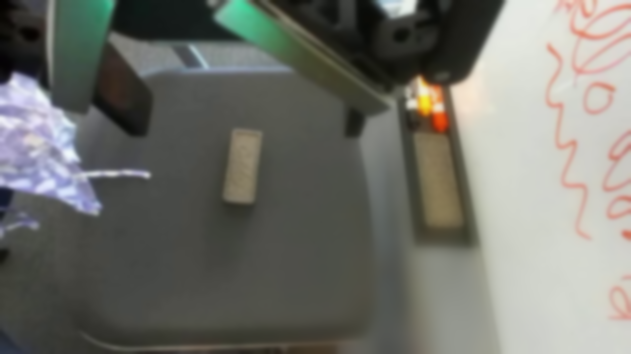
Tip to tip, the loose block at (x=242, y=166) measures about 12.8 cm.
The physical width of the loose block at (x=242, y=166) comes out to 5.1 cm.
